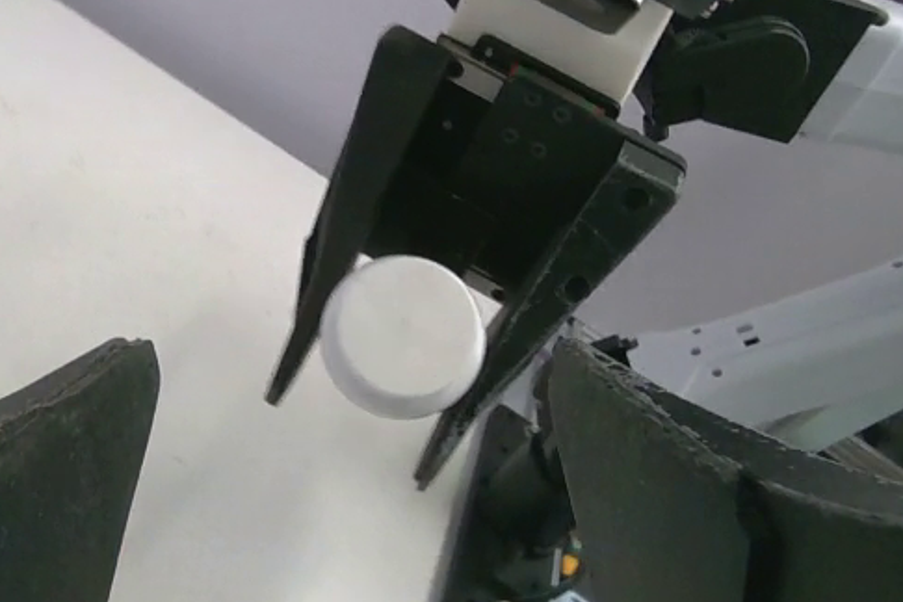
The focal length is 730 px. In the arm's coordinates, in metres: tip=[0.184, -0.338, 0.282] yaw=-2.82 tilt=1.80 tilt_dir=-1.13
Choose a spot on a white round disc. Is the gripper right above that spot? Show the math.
White round disc: pixel (404, 327)
Where the gripper would land: below the picture
Gap right in the picture ≈ 0.027 m
Gap up in the picture ≈ 0.044 m
Picture right, in the arm's axes = (cos(yaw), sin(yaw)) = (cos(-2.82), sin(-2.82)) = (-0.949, -0.316)
Picture up, in the arm's axes = (-sin(yaw), cos(yaw)) = (0.316, -0.949)
Move = gap right * picture right + gap up * picture up = 0.027 * (-0.949, -0.316) + 0.044 * (0.316, -0.949) = (-0.012, -0.050) m
New position = tip + move = (0.184, -0.338) + (-0.012, -0.050) = (0.172, -0.388) m
Length of the move = sqrt((-0.012)^2 + (-0.050)^2) = 0.051 m
Lined up (within 0.02 m)? 0.051 >= 0.02, so no
